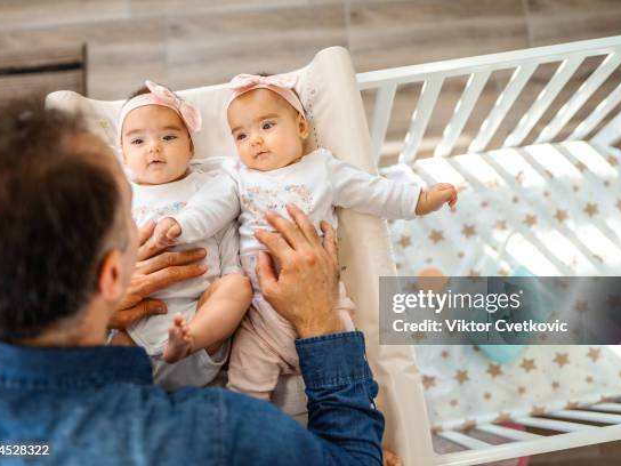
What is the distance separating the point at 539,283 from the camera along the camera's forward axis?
1293 millimetres

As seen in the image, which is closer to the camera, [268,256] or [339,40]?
[268,256]

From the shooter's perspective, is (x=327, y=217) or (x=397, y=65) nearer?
(x=327, y=217)

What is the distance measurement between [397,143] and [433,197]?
81 centimetres

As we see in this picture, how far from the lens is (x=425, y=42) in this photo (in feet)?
6.28

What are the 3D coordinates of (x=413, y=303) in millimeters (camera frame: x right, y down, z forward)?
(248, 168, 1214)

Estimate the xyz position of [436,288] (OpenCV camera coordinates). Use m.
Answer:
(0.33, 0.14, 1.32)

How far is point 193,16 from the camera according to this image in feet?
6.46

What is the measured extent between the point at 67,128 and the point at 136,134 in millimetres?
478

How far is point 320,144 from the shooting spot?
1101 millimetres

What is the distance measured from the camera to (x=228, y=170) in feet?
3.55

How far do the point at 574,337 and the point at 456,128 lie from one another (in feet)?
1.97

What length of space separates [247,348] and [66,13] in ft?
5.67

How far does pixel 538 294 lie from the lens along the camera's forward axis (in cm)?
128

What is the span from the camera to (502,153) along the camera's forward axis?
1.41m

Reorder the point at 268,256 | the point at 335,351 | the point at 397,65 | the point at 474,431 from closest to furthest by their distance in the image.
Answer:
the point at 335,351
the point at 268,256
the point at 474,431
the point at 397,65

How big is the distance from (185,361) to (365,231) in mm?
425

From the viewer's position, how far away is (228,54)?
75.2 inches

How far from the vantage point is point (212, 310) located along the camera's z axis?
878 millimetres

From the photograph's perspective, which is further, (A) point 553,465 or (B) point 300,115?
(A) point 553,465

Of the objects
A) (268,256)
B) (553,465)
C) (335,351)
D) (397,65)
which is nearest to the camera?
(335,351)

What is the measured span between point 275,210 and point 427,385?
0.60 m

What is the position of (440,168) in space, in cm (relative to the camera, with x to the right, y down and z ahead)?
(36, -18, 141)
